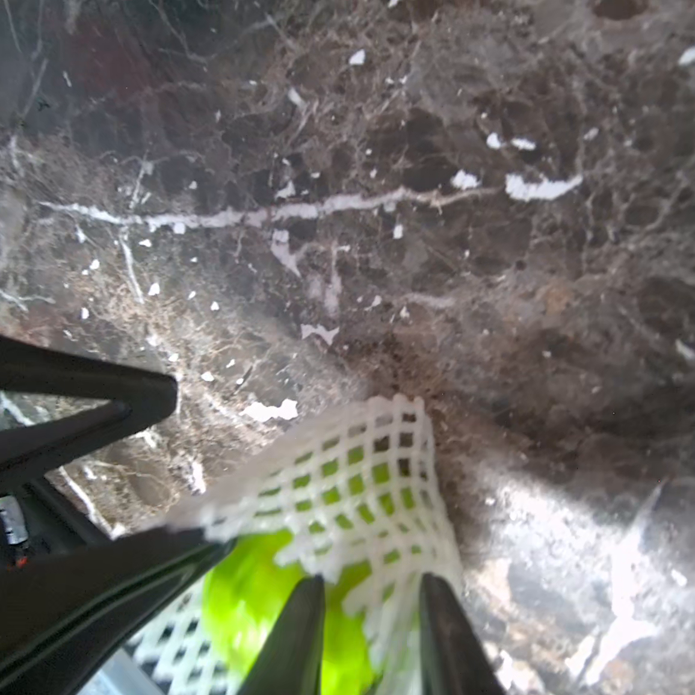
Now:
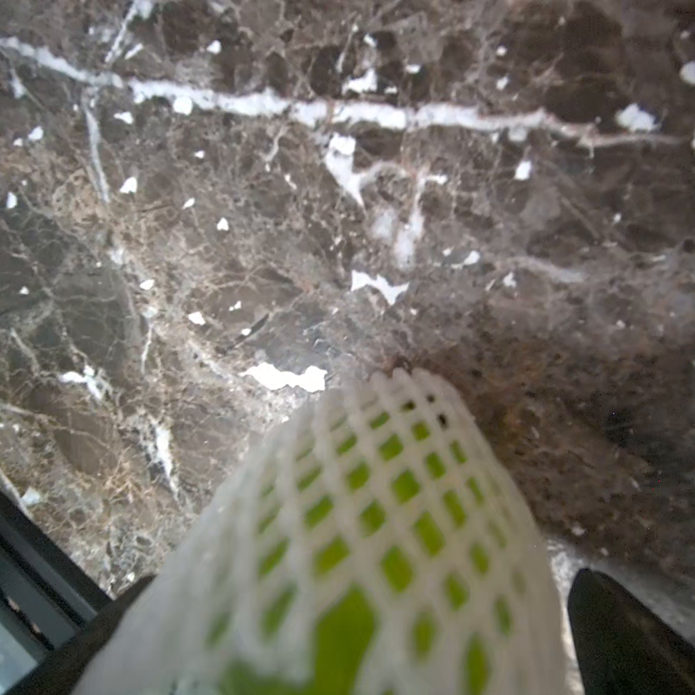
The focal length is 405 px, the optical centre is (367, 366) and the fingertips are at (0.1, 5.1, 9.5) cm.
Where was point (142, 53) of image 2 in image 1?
[151, 198]
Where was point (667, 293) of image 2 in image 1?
[512, 303]
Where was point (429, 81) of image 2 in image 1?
[327, 181]
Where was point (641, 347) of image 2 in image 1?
[503, 347]
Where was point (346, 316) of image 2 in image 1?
[303, 358]
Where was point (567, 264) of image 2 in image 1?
[440, 293]
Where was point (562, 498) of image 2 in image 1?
[474, 476]
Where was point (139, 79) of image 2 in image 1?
[151, 215]
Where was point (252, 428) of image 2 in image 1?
[253, 453]
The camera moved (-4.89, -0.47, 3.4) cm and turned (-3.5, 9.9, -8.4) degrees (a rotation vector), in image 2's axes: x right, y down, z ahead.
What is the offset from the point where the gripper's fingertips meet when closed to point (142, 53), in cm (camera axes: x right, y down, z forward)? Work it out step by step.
Same point in image 1: (151, 198)
Lens distortion: small
Without the rotation = (151, 198) rotated by (3.5, -9.9, 8.4) degrees = (76, 106)
Shift in x = 76 - 142 = -66 px
Pixels from centre = 76 - 367 = -291 px
Depth = (focal length * move right - pixels from centre * move ahead) / shift = (405 * (-4.89) - (-291) * 3.4) / (-66) = (-1980.45 - (-989.4)) / (-66) = -991.05 / (-66) = 15.0 cm
Right of the camera ~ -8.4 cm
Down from the camera ~ -10.8 cm
Offset = (right, down, depth) - fingertips = (-8.4, -10.8, 15.0) - (0.1, 5.1, 9.5) = (-8.5, -15.9, 5.5) cm
Between the fingers? no
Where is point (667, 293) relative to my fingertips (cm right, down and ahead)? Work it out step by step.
Same point in image 1: (512, 303)
Lens distortion: small
Without the rotation = (512, 303) rotated by (3.5, -9.9, 8.4) degrees = (447, 297)
Shift in x = 447 - 667 = -220 px
Pixels from centre = 447 - 367 = 80 px
Depth = (focal length * move right - pixels from centre * move ahead) / shift = (405 * (-4.89) - 80 * 3.4) / (-220) = (-1980.45 - 272) / (-220) = -2252.45 / (-220) = 10.2 cm
Right of the camera = (x - centre x) * depth / focal length = (667 - 367) * 10.2 / 405 = 7.6 cm
Down from the camera = (y - centre y) * depth / focal length = (293 - 366) * 10.2 / 405 = -1.8 cm
Offset = (right, down, depth) - fingertips = (7.6, -1.8, 10.2) - (0.1, 5.1, 9.5) = (7.5, -6.9, 0.7) cm
Between the fingers? no
